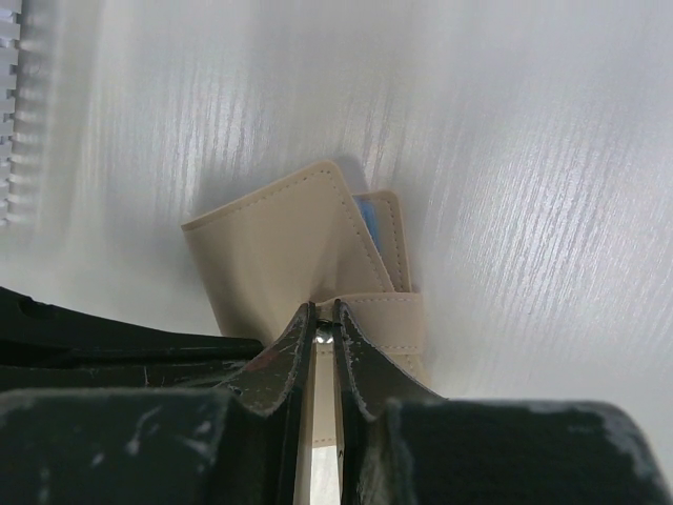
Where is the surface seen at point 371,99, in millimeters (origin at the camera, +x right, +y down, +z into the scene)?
(12, -54, 141)

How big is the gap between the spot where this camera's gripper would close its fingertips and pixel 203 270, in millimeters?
53

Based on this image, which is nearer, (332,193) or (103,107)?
(332,193)

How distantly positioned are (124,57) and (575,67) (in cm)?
16.1

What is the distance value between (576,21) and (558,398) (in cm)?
12.8

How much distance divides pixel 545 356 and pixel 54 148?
8.58 inches

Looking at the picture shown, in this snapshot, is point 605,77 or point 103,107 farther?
point 103,107

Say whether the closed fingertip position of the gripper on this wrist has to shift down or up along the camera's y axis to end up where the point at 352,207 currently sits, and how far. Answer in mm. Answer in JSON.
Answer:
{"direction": "up", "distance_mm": 37}

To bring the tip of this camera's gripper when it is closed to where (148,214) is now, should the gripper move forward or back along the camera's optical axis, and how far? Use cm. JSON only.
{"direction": "forward", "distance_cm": 2.6}

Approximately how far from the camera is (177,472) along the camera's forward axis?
29 millimetres

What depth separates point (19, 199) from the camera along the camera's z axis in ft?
0.619

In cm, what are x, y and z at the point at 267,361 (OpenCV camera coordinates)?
(-1.5, 2.3, 9.1)

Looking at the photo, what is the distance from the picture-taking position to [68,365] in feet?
0.350

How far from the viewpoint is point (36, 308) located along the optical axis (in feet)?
0.357

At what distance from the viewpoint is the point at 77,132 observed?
0.172 m

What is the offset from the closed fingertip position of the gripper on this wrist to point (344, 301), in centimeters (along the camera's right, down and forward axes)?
(0.6, -0.4, -0.5)

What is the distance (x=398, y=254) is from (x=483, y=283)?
0.107ft

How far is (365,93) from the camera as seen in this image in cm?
14.1

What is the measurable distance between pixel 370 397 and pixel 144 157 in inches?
5.68

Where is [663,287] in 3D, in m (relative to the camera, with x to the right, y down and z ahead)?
(0.108, 0.010, 0.135)

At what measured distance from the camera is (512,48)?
127 mm

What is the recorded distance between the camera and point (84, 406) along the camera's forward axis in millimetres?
33

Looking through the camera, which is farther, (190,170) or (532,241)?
(190,170)

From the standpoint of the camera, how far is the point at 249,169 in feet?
0.521

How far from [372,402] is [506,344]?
103 millimetres
